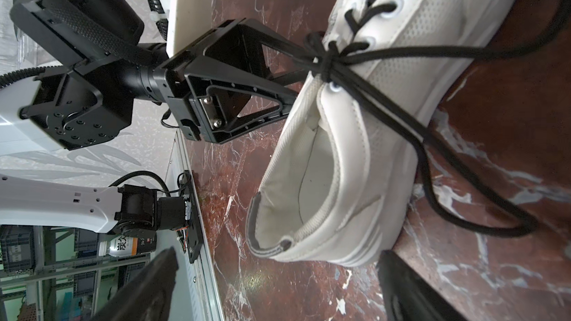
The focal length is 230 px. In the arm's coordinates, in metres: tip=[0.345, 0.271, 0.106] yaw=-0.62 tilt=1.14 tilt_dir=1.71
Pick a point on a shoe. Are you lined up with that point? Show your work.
Shoe: pixel (327, 210)
Spot straight below the gripper: (345, 245)
Gap right in the picture ≈ 0.006 m, after correcting for the viewing angle (in raw pixels, the point is left of the landing spot)
Gap up in the picture ≈ 0.017 m
Picture right, in the arm's axes = (cos(yaw), sin(yaw)) = (cos(-0.62), sin(-0.62)) = (0.814, -0.581)
Picture up, in the arm's axes = (-sin(yaw), cos(yaw)) = (0.581, 0.814)
Move = gap right * picture right + gap up * picture up = 0.006 * (0.814, -0.581) + 0.017 * (0.581, 0.814) = (0.015, 0.010) m
Target = tip + move = (0.345, 0.271) + (0.015, 0.010) = (0.360, 0.281) m
Length of the move = sqrt(0.015^2 + 0.010^2) = 0.018 m
Lined up (within 0.02 m)? 0.018 < 0.02, so yes
